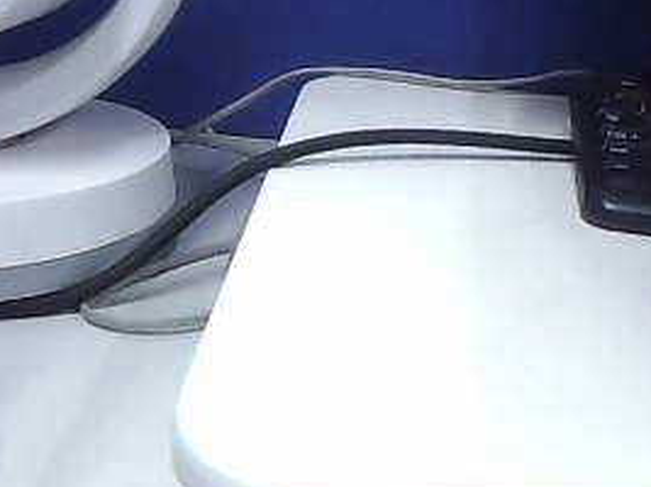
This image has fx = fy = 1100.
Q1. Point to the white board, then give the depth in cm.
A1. (469,371), 36.7 cm

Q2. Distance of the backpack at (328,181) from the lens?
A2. I can't see the backpack here.

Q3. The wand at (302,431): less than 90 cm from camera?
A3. No wand in view, so I can't say.

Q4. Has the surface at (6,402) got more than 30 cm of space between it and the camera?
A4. yes

